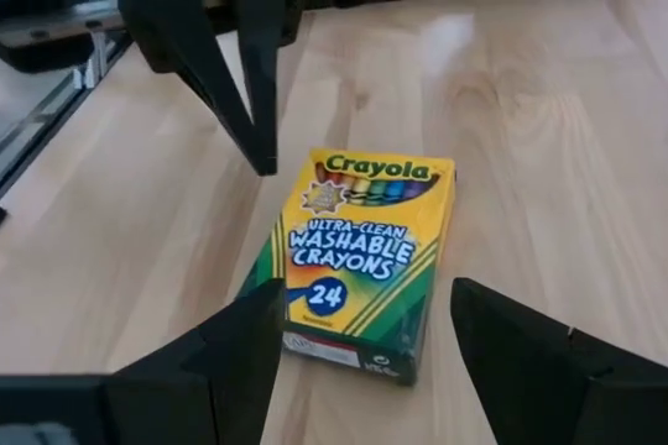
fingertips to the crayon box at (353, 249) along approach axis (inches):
2.2
